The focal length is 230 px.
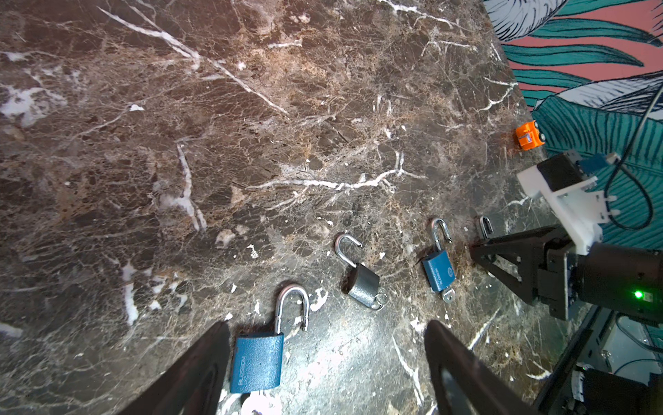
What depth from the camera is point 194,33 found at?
0.223m

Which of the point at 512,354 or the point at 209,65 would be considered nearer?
the point at 209,65

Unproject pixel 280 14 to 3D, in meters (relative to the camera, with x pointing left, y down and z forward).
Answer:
(0.051, -0.202, 0.270)

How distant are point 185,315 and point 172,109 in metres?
0.159

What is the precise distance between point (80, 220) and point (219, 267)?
97mm

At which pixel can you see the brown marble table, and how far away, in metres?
(180, 144), 0.199 metres

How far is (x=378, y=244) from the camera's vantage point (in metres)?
0.260

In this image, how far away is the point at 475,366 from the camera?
67 millimetres

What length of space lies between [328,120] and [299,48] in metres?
0.086

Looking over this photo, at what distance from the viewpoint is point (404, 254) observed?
27.2 centimetres

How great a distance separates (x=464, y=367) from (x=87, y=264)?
0.224 metres

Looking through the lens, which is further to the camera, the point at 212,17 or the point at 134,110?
the point at 212,17

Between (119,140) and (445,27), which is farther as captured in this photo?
(445,27)

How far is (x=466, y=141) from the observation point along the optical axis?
14.42 inches

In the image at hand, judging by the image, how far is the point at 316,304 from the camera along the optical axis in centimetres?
21.8

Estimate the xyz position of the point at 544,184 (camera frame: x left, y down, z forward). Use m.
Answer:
(-0.227, -0.015, 0.239)

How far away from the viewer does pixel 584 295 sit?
0.223 metres

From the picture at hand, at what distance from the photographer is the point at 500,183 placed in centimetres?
38.1
